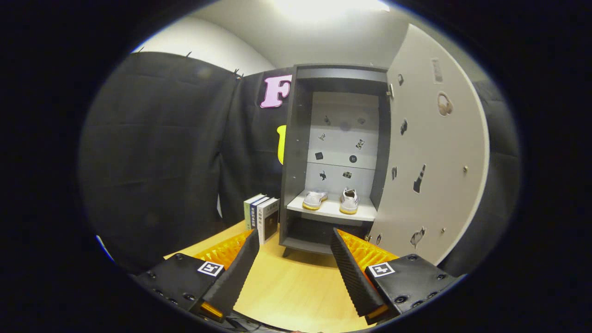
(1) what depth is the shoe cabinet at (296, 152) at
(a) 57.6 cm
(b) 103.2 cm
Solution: a
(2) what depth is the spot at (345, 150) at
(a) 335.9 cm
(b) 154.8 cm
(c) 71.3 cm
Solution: c
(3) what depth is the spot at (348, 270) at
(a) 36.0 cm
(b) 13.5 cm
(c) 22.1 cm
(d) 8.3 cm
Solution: d
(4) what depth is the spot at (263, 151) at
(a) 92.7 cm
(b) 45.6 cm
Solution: a
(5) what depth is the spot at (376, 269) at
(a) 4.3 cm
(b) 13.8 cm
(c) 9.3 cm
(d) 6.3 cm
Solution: d
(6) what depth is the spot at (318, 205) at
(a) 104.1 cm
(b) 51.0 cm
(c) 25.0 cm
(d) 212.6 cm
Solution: b
